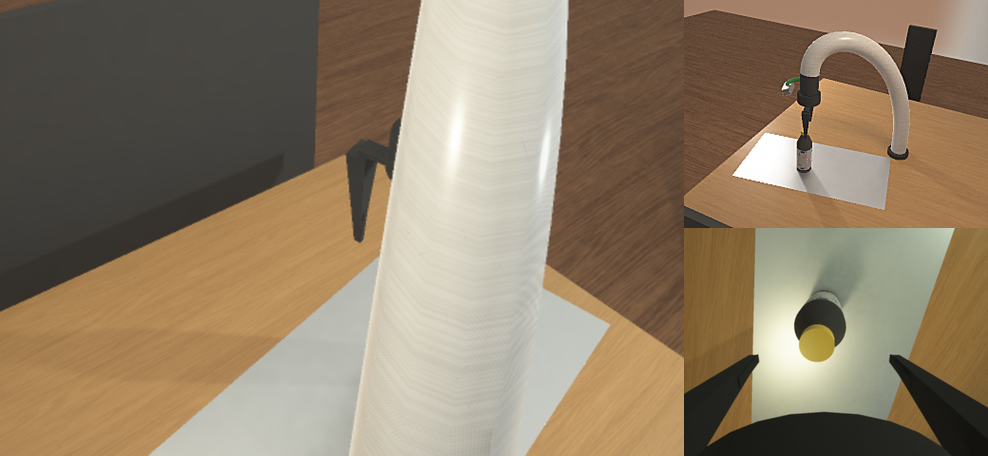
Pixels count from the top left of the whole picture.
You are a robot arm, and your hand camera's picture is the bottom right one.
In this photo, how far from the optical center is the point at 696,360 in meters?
0.347

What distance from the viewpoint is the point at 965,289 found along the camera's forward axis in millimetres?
317

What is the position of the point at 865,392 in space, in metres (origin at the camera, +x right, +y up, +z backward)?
(0.059, -0.103, -0.383)

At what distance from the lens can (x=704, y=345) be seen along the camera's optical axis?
1.103ft

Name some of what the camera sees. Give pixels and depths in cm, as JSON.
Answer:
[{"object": "bottle", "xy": [820, 335], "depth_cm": 15.0}]

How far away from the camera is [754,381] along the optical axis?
0.367 m

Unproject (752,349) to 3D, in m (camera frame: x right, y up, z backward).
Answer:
(-0.159, -0.014, -0.342)

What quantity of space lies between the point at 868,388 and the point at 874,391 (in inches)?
0.51

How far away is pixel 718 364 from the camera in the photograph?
351 millimetres

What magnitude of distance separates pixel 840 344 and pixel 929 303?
0.164m

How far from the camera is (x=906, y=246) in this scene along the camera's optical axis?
291 mm

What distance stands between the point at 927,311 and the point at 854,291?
0.130 m

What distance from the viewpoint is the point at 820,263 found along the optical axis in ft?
0.966

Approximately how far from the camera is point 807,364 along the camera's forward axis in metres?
0.357

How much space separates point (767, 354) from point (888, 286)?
9.74 inches
